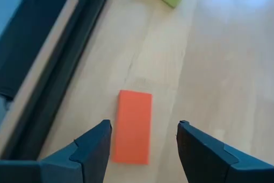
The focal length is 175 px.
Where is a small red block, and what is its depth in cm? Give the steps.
Position in the image: (133, 126)
Edge pixels: (130, 163), (134, 91)
Size in pixels = sqrt((134 - 130)^2 + (163 - 91)^2) = 72 px
Physical size: about 6.2 cm
Distance from the camera = focal length * physical size / size in pixels = 175 * 6.2 / 72 = 15.1 cm
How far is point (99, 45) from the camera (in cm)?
17.8
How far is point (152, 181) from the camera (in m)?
0.15
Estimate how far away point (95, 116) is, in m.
0.16
